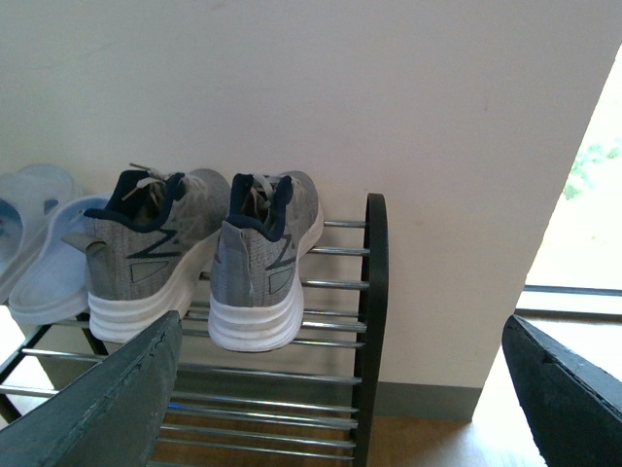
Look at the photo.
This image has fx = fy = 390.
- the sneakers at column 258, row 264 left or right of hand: left
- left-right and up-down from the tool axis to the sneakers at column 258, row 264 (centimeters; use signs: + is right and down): (-5.0, 10.2)
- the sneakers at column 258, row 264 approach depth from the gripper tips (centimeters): 17.9
